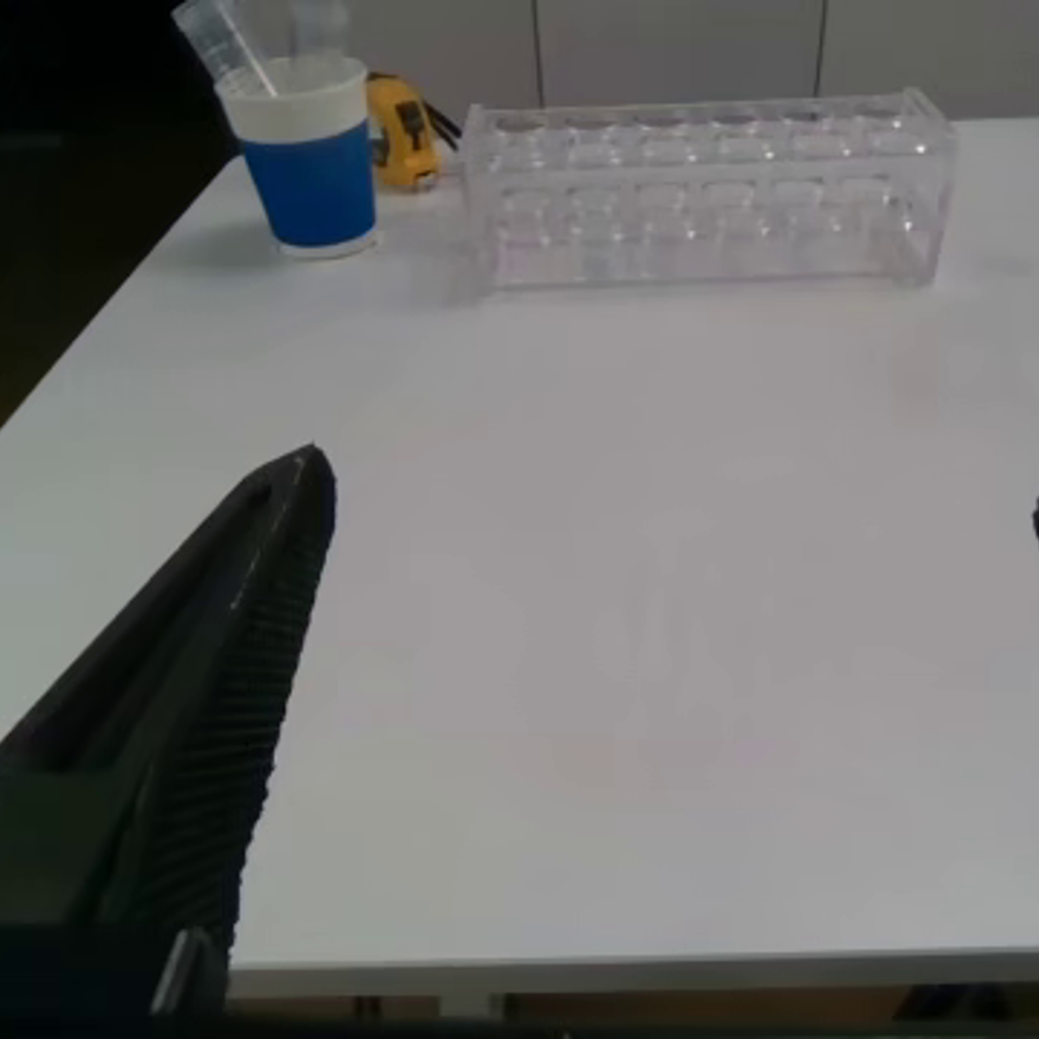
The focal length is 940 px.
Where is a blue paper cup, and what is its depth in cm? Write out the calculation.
Pixel: (304, 128)
Opposite edges: (289, 62), (317, 259)
Span in the image = sqrt((317 - 289)^2 + (259 - 62)^2) = 199 px
Actual span: about 10.1 cm
Depth = focal length * actual span / span in the image = 940 * 10.1 / 199 = 47.7 cm
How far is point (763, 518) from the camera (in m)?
0.343
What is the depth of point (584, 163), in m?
0.454
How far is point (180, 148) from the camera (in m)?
2.873
